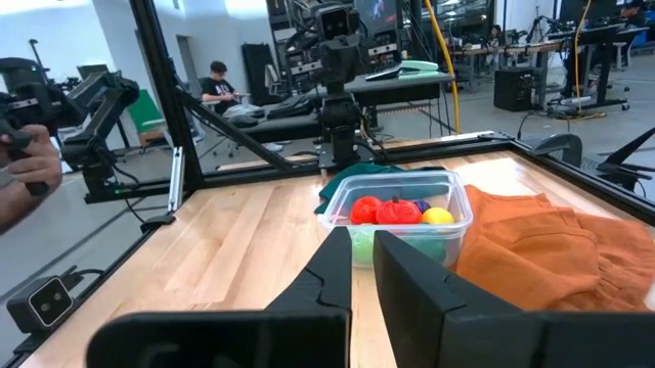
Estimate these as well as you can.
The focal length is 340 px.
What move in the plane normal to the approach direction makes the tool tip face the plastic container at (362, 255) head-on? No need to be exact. 33mm to the right; 158mm down
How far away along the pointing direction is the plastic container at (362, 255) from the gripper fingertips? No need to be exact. Around 247mm
